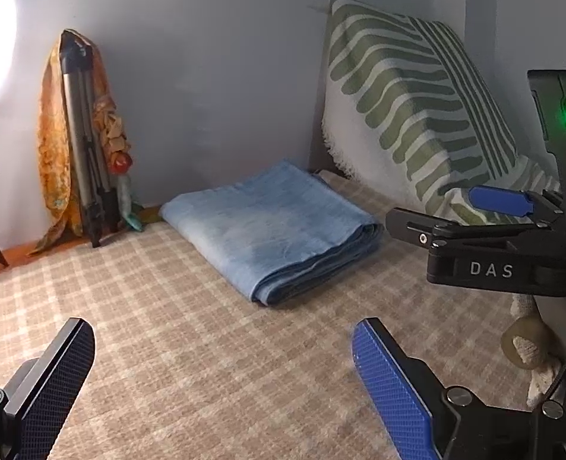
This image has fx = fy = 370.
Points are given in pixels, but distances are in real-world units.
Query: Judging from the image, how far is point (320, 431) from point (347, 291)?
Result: Approx. 0.194 m
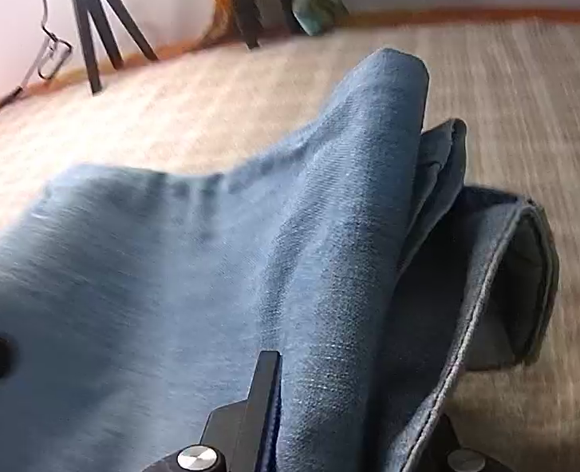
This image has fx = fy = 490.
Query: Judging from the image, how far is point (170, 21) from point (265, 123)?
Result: Approx. 0.325 m
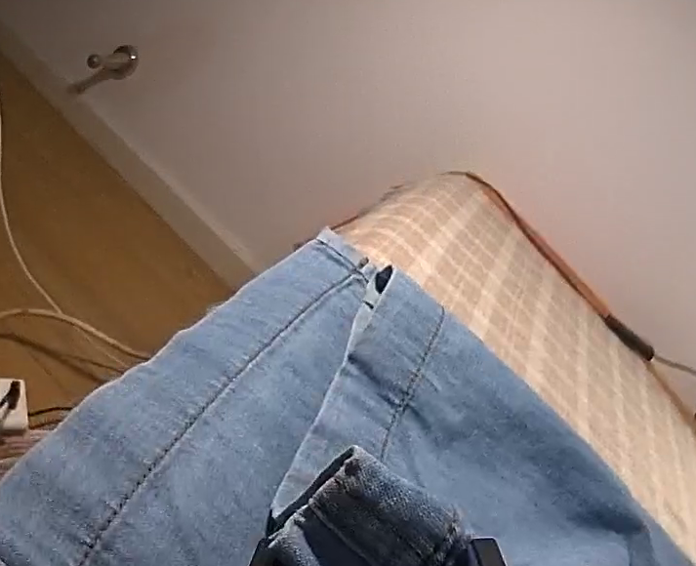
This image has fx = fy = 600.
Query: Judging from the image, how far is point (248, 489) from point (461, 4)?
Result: Approx. 0.581 m
